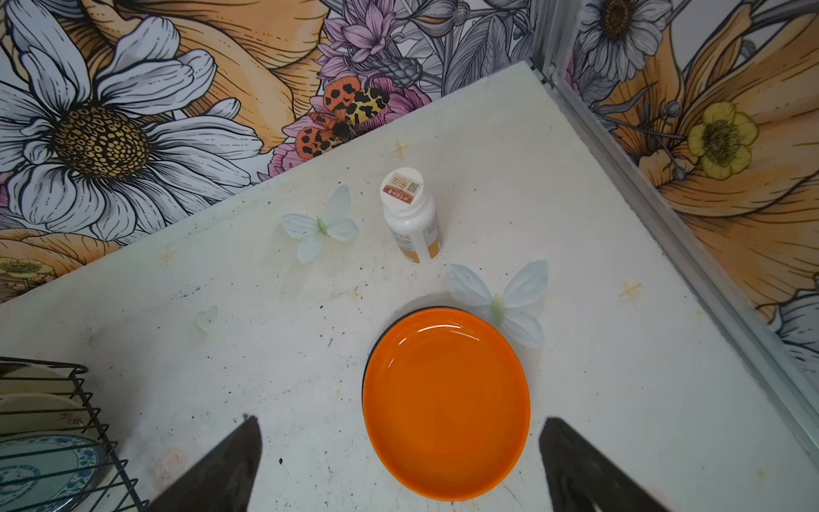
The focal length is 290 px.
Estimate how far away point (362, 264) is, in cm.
35.1
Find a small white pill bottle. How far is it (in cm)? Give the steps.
Pixel: (410, 216)
Edges: (388, 227), (435, 203)
Apparent size = sqrt((435 - 388)^2 + (227 - 203)^2) = 53 px
Actual size: about 4.7 cm
Distance = focal length * actual size / apparent size = 290 * 4.7 / 53 = 25.7 cm
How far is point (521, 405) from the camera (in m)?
0.247
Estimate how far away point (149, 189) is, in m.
0.398
